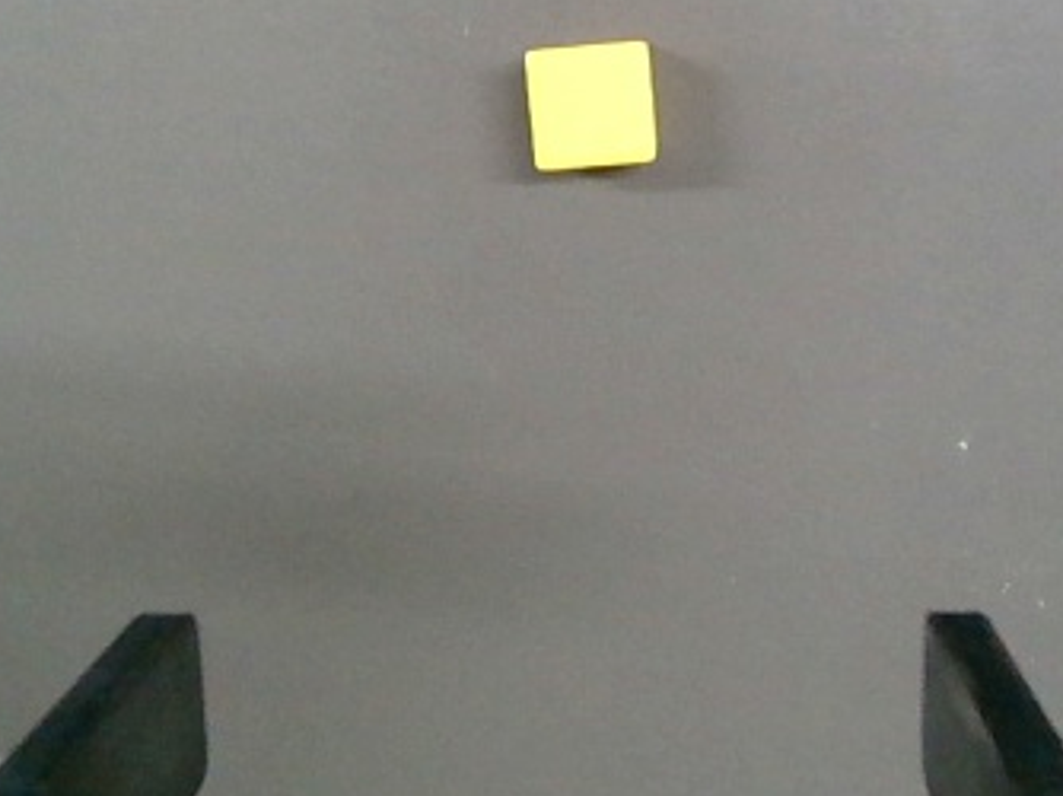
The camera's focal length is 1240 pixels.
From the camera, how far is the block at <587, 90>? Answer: 19.9 inches
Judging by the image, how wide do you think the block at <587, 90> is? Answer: 2.1 inches
